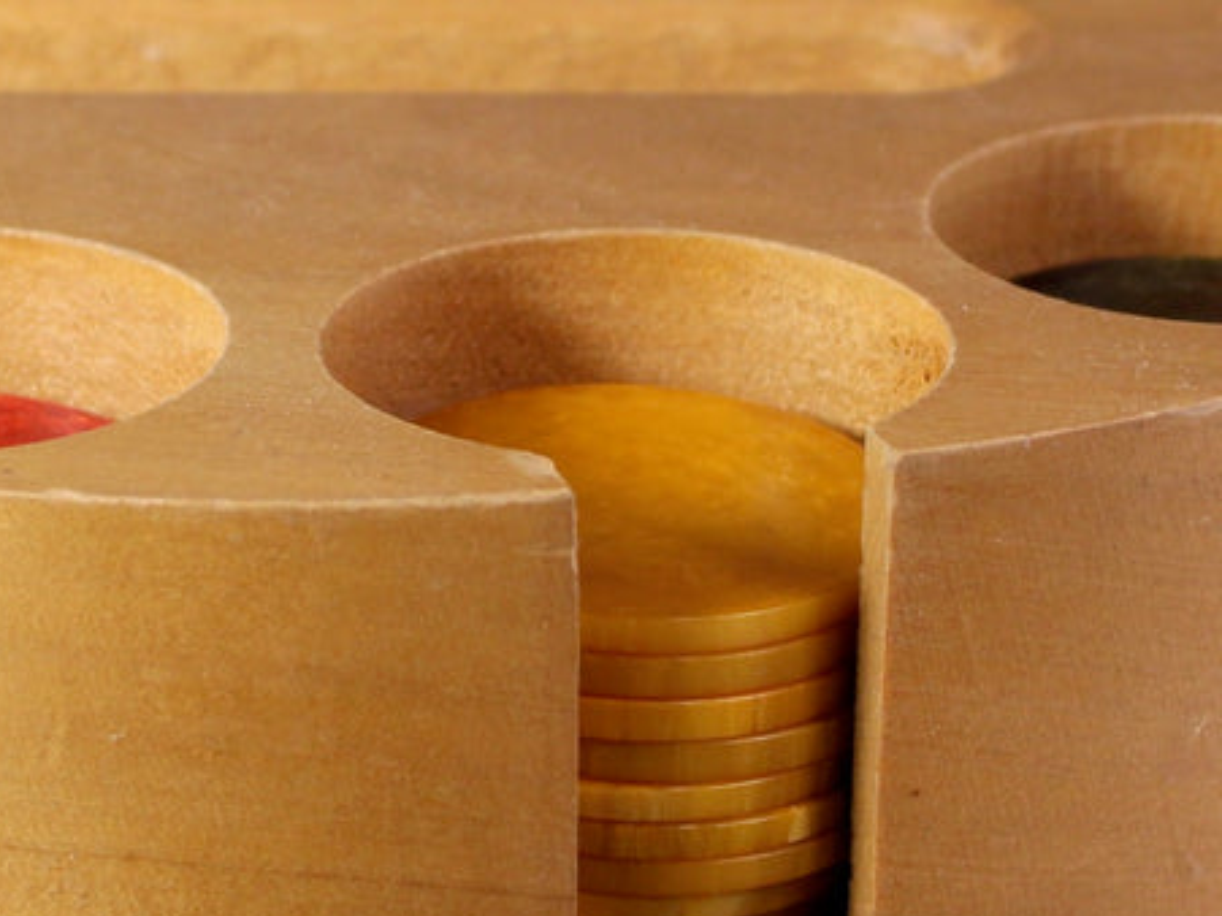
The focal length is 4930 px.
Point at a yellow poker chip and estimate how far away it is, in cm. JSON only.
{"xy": [689, 510], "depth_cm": 32.1}
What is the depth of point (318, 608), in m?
0.29
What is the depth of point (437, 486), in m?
0.29
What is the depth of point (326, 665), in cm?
29.2
